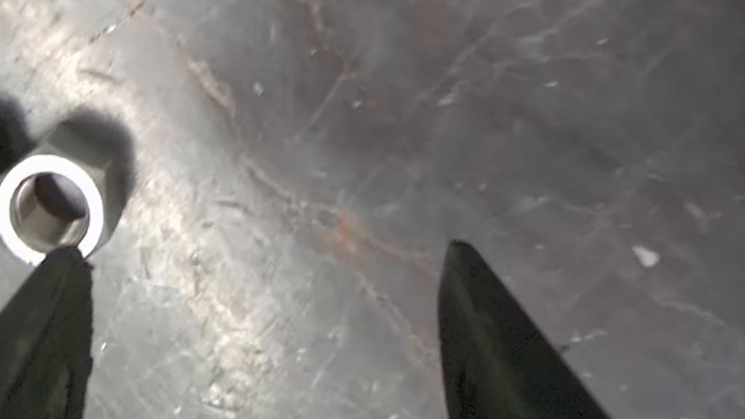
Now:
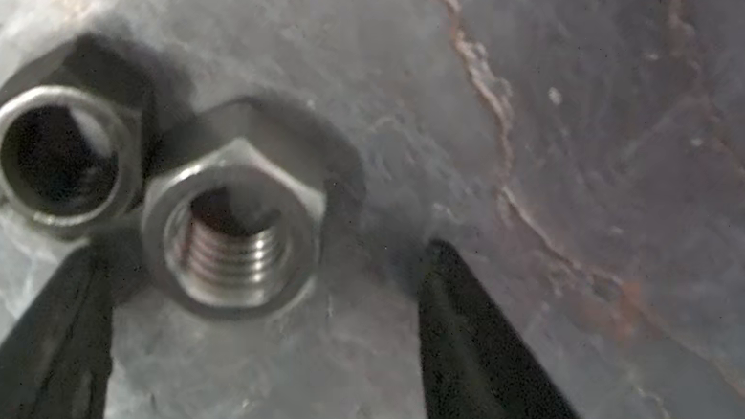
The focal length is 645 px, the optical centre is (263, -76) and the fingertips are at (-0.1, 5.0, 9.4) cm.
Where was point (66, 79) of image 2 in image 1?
out of view
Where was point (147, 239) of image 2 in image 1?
[0, 222]
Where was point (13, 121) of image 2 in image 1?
out of view
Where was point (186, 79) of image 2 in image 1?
[25, 116]
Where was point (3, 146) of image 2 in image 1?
out of view
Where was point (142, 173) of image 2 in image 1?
out of view
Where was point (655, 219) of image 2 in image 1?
[345, 162]
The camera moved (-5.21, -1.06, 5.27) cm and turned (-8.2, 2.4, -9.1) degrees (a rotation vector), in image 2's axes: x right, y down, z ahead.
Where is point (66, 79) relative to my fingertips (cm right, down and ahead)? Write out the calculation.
Match in image 1: out of view, so can't triangulate
Depth ≈ 8.1 cm
Right of the camera = (x − centre x) × depth ÷ focal length = (66 − 263) × 8.1 ÷ 645 = -2.5 cm
Down from the camera = (y − centre y) × depth ÷ focal length = (79 − (-76)) × 8.1 ÷ 645 = 1.9 cm
Offset = (right, down, depth) − fingertips = (-2.5, 1.9, 8.1) − (-0.1, 5.0, 9.4) = (-2.4, -3.1, -1.3) cm
Would the fingertips close on that exact spot? no
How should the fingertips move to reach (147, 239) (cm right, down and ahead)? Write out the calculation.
Match in image 1: (0, 222)
Lens distortion: small
Without the rotation = (0, 222) rotated by (8.2, -2.4, 9.1) degrees = (-54, 76)
Shift in x = -54 − 147 = -201 px
Pixels from centre = -54 − 263 = -317 px
Depth = (focal length × move right − pixels from centre × move ahead) ÷ shift = (645 × (-5.21) − (-317) × 5.27) ÷ (-201) = (-3360.45 − (-1670.59)) ÷ (-201) = -1689.86 ÷ (-201) = 8.4 cm
Right of the camera ≈ -1.5 cm
Down from the camera ≈ 3.9 cm
Offset = (right, down, depth) − fingertips = (-1.5, 3.9, 8.4) − (-0.1, 5.0, 9.4) = (-1.4, -1.1, -1.0) cm
Would the fingertips close on that exact spot? maybe
